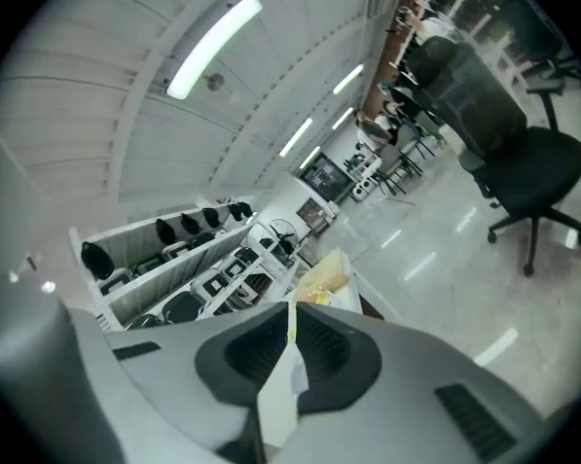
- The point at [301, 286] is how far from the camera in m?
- 0.53 m
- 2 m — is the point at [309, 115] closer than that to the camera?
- no
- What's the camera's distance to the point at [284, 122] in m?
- 3.06 m
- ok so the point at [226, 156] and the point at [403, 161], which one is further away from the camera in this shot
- the point at [226, 156]
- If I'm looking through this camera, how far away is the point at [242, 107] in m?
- 1.90 m
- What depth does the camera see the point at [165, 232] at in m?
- 0.93 m
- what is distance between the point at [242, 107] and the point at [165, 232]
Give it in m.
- 2.26 m
